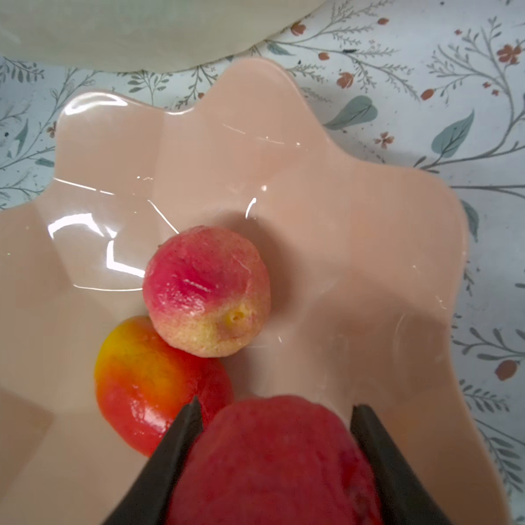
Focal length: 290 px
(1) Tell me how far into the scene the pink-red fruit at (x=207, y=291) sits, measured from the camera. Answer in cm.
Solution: Roughly 12.6 centimetres
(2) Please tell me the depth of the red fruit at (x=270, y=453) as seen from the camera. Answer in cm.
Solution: Roughly 6.4 centimetres
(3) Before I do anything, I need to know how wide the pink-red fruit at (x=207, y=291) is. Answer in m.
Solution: Roughly 0.057 metres
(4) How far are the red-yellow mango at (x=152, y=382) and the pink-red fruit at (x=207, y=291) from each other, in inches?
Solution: Roughly 2.0 inches
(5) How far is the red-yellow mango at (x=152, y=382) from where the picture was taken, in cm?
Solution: Roughly 13.6 centimetres
